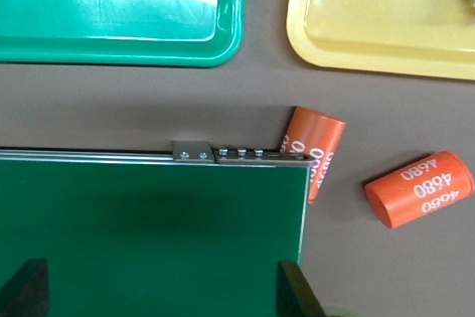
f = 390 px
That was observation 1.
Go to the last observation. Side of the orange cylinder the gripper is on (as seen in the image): left
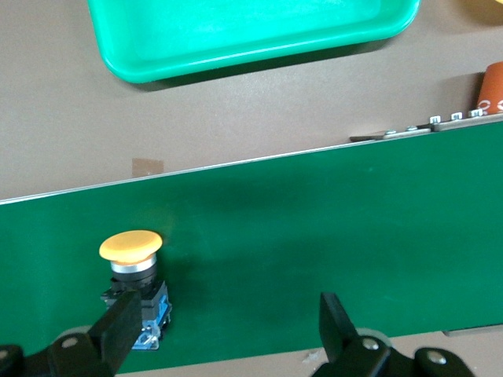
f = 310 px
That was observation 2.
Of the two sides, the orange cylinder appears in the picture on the right.
